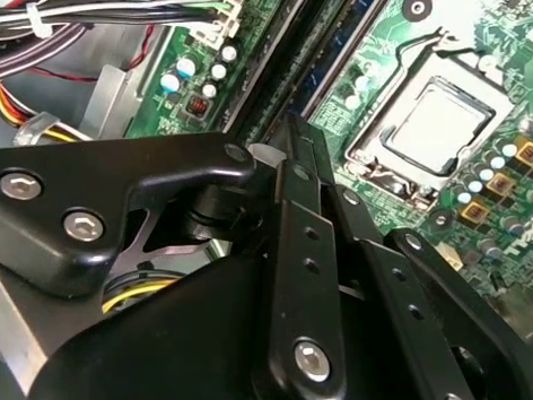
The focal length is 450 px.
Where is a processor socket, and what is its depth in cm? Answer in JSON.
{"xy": [442, 104], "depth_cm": 19.1}
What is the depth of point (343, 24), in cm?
17.7
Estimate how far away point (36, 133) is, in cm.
17.6
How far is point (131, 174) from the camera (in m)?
0.09
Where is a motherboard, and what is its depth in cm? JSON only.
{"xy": [457, 67], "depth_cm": 18.4}
